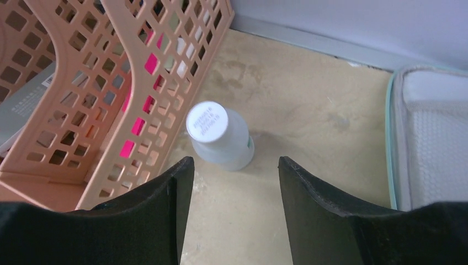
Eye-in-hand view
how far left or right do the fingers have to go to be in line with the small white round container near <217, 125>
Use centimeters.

Left: 1.2cm.

